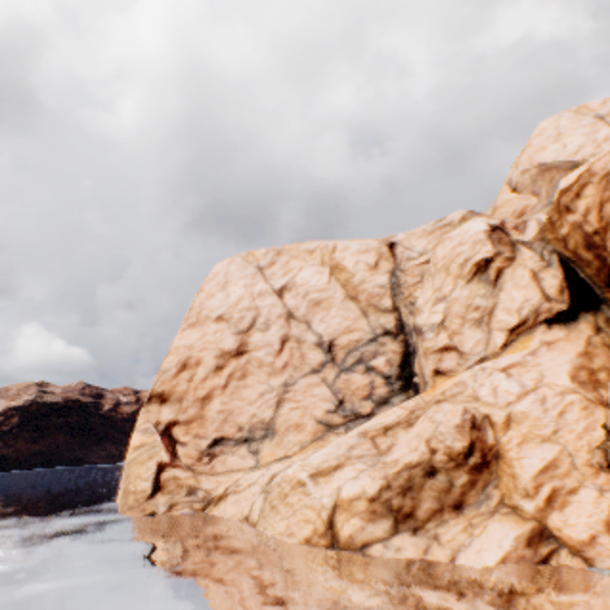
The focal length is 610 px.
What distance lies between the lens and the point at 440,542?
1330 inches

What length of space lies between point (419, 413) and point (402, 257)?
2398cm

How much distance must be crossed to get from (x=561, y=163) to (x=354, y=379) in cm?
3013

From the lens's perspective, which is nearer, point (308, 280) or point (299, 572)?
point (299, 572)

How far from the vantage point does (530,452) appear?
1430 inches

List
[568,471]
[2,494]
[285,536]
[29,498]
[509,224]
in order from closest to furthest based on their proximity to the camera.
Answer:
[568,471] → [285,536] → [509,224] → [29,498] → [2,494]

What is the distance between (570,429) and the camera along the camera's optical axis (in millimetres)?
36470

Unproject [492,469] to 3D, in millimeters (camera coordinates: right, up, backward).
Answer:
(10750, -9900, -36620)

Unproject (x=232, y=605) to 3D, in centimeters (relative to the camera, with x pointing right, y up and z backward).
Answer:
(-326, -1349, -2552)

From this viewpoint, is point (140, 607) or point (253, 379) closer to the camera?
point (140, 607)

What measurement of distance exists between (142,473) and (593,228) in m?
40.3

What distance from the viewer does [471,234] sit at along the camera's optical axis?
5388 centimetres

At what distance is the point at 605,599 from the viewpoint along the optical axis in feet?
84.2

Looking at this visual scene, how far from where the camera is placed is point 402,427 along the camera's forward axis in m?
43.0

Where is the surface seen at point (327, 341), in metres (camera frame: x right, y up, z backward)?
(2.01, -4.22, -64.59)

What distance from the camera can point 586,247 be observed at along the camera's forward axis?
153 feet

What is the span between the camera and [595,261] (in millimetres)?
46456

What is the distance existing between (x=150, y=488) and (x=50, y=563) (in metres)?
17.6

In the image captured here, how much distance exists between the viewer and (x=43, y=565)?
33.1 meters

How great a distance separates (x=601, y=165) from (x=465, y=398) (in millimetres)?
18492

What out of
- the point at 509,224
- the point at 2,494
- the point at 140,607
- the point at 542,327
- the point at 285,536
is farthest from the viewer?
the point at 2,494

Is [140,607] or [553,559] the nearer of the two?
[140,607]

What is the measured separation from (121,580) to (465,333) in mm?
31868
